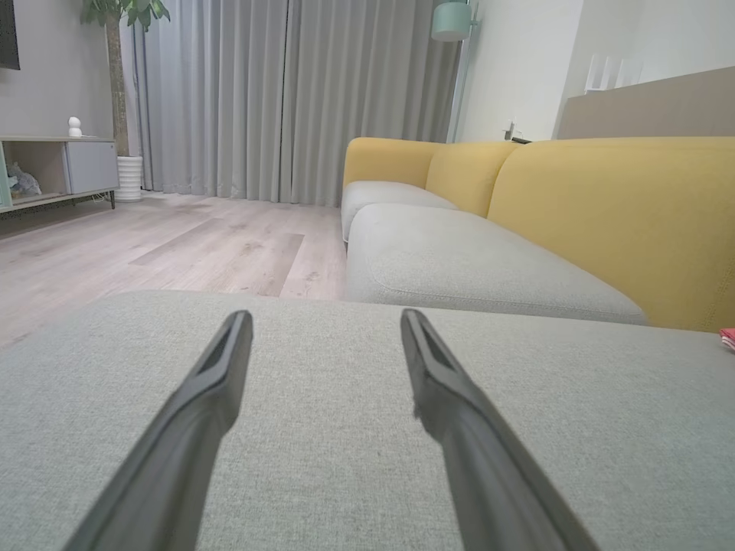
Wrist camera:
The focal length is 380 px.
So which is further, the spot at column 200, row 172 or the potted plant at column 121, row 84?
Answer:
the spot at column 200, row 172
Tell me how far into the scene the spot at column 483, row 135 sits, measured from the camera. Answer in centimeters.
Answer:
263.3cm
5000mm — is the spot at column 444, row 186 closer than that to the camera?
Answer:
yes
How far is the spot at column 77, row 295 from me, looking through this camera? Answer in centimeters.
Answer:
119.1cm
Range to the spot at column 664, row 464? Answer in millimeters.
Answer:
267mm
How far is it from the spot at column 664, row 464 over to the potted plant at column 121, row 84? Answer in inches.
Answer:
138.7in
